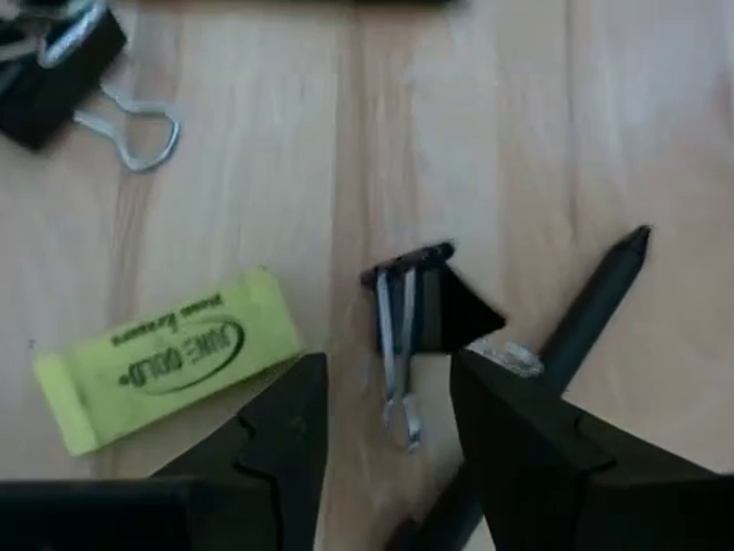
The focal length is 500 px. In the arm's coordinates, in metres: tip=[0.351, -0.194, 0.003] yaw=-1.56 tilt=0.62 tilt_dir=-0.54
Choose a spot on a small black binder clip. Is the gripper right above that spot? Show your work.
Small black binder clip: at (416, 312)
Where the gripper would land: (384, 367)
Gap right in the picture ≈ 0.000 m
Gap up in the picture ≈ 0.010 m
Picture right, in the arm's axes = (cos(yaw), sin(yaw)) = (cos(-1.56), sin(-1.56)) = (0.011, -1.000)
Picture up, in the arm's axes = (-sin(yaw), cos(yaw)) = (1.000, 0.011)
Move = gap right * picture right + gap up * picture up = 0.000 * (0.011, -1.000) + 0.010 * (1.000, 0.011) = (0.010, 0.000) m
Target = tip + move = (0.351, -0.194) + (0.010, 0.000) = (0.361, -0.194) m
Length of the move = sqrt(0.010^2 + 0.000^2) = 0.010 m
Lined up (within 0.02 m)? 0.010 < 0.02, so yes
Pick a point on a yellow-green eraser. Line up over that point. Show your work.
Yellow-green eraser: at (167, 363)
Where the gripper would land: (384, 367)
Gap right in the picture ≈ -0.046 m
Gap up in the picture ≈ 0.000 m
Picture right, in the arm's axes = (cos(yaw), sin(yaw)) = (cos(-1.56), sin(-1.56)) = (0.011, -1.000)
Picture up, in the arm's axes = (-sin(yaw), cos(yaw)) = (1.000, 0.011)
Move = gap right * picture right + gap up * picture up = -0.046 * (0.011, -1.000) + 0.000 * (1.000, 0.011) = (-0.001, 0.046) m
Target = tip + move = (0.351, -0.194) + (-0.001, 0.046) = (0.350, -0.148) m
Length of the move = sqrt((-0.001)^2 + 0.046^2) = 0.046 m
Already lined up (within 0.02 m)? 0.046 >= 0.02, so no
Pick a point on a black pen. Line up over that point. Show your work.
Black pen: at (587, 312)
Where the gripper would land: (384, 367)
Gap right in the picture ≈ 0.055 m
Gap up in the picture ≈ 0.013 m
Picture right, in the arm's axes = (cos(yaw), sin(yaw)) = (cos(-1.56), sin(-1.56)) = (0.011, -1.000)
Picture up, in the arm's axes = (-sin(yaw), cos(yaw)) = (1.000, 0.011)
Move = gap right * picture right + gap up * picture up = 0.055 * (0.011, -1.000) + 0.013 * (1.000, 0.011) = (0.014, -0.055) m
Target = tip + move = (0.351, -0.194) + (0.014, -0.055) = (0.365, -0.249) m
Length of the move = sqrt(0.014^2 + (-0.055)^2) = 0.057 m
Already lined up (within 0.02 m)? 0.057 >= 0.02, so no
